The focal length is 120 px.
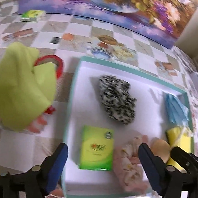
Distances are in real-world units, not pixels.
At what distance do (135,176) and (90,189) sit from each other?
0.075 meters

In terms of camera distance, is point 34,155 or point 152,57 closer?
point 34,155

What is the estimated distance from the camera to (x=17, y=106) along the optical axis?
0.449ft

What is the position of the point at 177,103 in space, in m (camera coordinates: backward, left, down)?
(-0.235, -0.185, 0.004)

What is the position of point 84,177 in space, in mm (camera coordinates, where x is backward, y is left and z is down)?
(-156, 24, 121)

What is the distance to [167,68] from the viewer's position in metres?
0.333

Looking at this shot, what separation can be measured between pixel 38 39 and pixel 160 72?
34.1cm

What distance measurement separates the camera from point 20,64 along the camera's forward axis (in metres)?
0.146

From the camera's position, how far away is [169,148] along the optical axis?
19.8 cm

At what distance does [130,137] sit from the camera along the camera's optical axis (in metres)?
0.204

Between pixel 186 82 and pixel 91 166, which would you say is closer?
pixel 91 166

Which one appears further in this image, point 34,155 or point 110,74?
point 110,74

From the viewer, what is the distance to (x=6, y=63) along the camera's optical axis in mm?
145

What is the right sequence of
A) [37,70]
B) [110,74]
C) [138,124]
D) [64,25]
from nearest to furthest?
[37,70]
[138,124]
[110,74]
[64,25]

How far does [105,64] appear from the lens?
0.228 m

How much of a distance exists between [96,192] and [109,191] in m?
0.024

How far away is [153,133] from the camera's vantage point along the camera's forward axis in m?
0.222

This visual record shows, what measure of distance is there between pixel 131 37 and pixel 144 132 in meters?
0.294

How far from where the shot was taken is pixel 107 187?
157mm

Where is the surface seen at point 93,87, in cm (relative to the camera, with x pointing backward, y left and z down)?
(-22.2, 1.1, -2.1)

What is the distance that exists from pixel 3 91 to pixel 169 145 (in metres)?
0.322

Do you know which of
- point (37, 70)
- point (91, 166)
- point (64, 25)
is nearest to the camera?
point (91, 166)

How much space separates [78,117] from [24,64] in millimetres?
125
